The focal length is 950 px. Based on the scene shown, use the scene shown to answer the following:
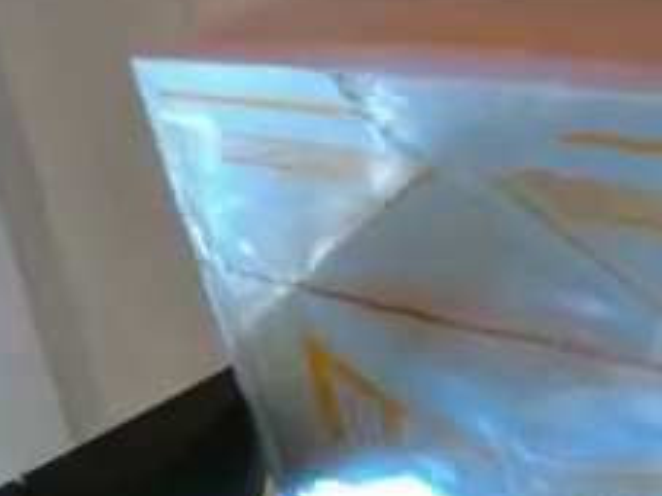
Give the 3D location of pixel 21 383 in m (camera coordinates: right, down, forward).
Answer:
(-0.037, 0.017, 0.124)

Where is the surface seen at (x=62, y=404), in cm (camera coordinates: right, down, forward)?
(-3.2, 1.9, 12.4)

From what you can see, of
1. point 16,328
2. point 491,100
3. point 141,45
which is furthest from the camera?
point 16,328

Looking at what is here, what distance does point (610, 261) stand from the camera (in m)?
0.07

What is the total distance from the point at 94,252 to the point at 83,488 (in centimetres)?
3.9

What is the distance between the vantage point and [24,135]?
0.349ft

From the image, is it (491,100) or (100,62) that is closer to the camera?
(491,100)

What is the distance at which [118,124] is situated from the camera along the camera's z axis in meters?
0.10

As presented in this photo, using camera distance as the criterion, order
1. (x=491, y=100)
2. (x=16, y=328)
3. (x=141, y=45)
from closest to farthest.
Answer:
1. (x=491, y=100)
2. (x=141, y=45)
3. (x=16, y=328)

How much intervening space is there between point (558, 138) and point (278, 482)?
0.05 metres

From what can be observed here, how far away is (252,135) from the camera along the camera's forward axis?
0.260 feet

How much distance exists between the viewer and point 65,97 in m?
0.10

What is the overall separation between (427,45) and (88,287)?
0.191 ft

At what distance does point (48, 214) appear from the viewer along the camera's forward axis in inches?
4.35

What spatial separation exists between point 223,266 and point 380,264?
0.054ft

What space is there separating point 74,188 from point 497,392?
0.05 m

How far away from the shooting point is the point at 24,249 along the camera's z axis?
113 millimetres

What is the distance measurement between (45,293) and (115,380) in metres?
0.01

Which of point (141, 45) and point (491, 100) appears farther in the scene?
point (141, 45)

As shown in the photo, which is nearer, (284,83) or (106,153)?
(284,83)

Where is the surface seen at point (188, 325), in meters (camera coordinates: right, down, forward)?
(-0.016, 0.009, 0.114)

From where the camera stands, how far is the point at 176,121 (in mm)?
83

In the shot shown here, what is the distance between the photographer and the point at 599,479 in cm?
7.7
